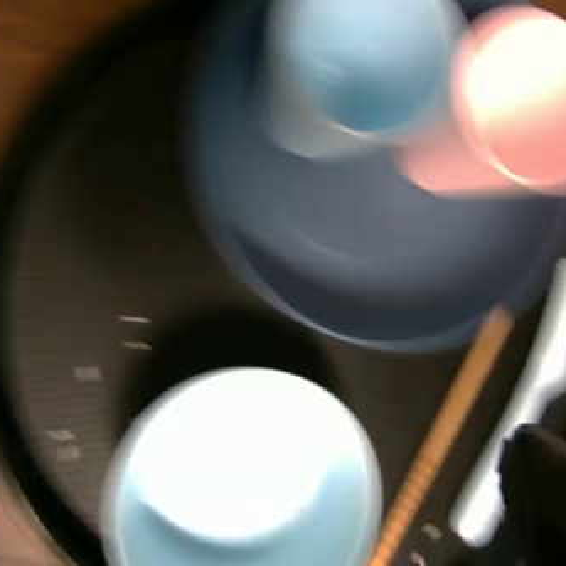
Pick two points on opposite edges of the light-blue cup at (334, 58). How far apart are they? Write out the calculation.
Real size ~ 7.6 cm
Edge pixels: (266, 58), (450, 58)
Size in the image = 450 - 266 = 184 px
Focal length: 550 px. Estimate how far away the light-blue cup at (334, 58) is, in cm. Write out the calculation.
Depth = focal length * real size / size in the image = 550 * 7.6 / 184 = 22.7 cm
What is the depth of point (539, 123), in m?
0.234
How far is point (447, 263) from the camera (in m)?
0.299
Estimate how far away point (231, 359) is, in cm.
28.7
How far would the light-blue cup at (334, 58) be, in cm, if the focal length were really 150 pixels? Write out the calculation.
Depth = focal length * real size / size in the image = 150 * 7.6 / 184 = 6.2 cm
